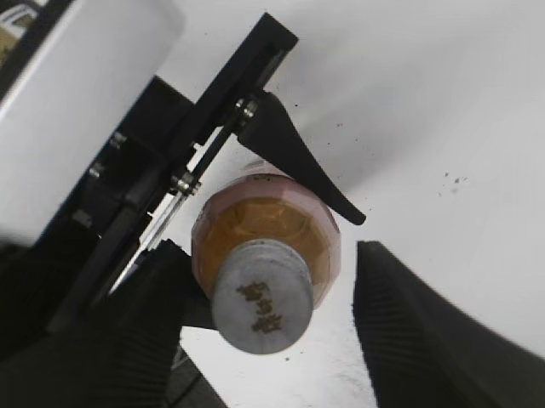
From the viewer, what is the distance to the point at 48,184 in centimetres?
9.3

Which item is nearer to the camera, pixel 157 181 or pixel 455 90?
pixel 157 181

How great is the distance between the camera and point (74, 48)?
0.09 meters

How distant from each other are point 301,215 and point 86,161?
0.267 ft

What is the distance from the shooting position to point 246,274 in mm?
114

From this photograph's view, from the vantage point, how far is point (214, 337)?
0.34m

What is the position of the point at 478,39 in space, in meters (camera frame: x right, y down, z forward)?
(0.150, -0.110, 0.310)

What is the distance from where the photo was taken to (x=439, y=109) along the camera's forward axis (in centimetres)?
31.7

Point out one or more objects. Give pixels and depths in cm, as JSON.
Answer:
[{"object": "cap", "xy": [261, 297], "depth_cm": 11.4}]

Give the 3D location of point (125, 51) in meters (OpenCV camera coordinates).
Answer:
(-0.032, -0.030, 0.091)

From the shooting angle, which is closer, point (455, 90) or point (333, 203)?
point (333, 203)

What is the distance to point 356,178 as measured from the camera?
1.067 ft

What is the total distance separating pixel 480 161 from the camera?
1.052ft

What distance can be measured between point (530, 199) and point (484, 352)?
0.990 ft

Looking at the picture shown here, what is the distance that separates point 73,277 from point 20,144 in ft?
0.34

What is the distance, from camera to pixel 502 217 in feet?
1.07

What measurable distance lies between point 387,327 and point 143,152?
0.09 metres

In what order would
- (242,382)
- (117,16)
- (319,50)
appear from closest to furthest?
(117,16)
(319,50)
(242,382)
